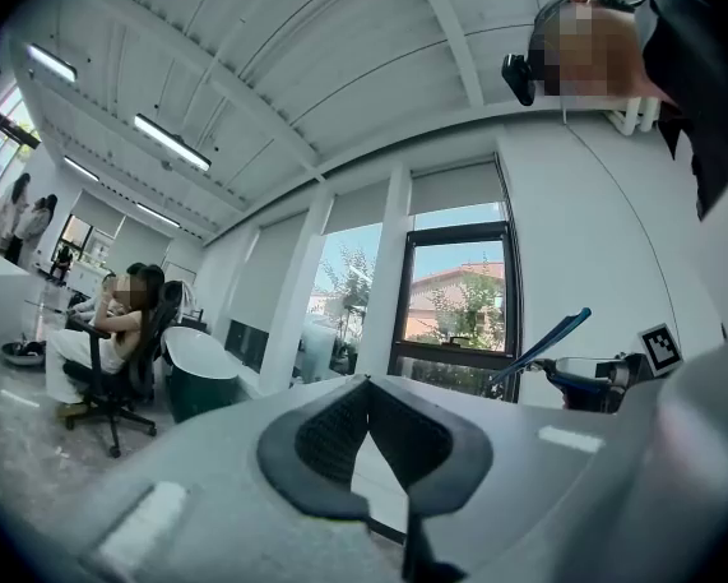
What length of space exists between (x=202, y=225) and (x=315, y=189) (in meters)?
3.116

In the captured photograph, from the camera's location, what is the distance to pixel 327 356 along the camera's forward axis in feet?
5.851

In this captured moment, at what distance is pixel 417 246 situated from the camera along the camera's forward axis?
1.509 metres

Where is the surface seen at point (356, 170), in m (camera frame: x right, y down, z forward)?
(-0.080, -1.220, 1.733)

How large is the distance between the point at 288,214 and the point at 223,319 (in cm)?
185.9

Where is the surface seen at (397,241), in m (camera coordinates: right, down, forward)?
(0.233, -0.349, 1.308)

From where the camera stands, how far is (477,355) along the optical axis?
0.966 meters

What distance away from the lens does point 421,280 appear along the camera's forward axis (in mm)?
1419

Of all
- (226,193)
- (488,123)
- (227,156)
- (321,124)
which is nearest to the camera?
(488,123)

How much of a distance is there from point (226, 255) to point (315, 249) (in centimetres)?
235.8

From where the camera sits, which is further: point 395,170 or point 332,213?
point 332,213

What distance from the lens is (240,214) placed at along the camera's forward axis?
2.970 m

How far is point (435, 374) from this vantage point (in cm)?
121.7

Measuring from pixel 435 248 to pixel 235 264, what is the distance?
2880mm

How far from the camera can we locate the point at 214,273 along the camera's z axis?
120.21 inches

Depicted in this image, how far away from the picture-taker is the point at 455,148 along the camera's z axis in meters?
1.239

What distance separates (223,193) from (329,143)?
216.8cm

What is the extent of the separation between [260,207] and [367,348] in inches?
111.97

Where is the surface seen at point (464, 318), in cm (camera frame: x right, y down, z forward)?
(66.2, 18.1, 117.8)

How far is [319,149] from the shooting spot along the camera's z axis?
5.964ft

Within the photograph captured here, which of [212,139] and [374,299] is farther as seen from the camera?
[212,139]

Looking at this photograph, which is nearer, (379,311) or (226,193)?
(379,311)

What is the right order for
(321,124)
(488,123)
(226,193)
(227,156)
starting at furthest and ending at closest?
1. (226,193)
2. (227,156)
3. (321,124)
4. (488,123)
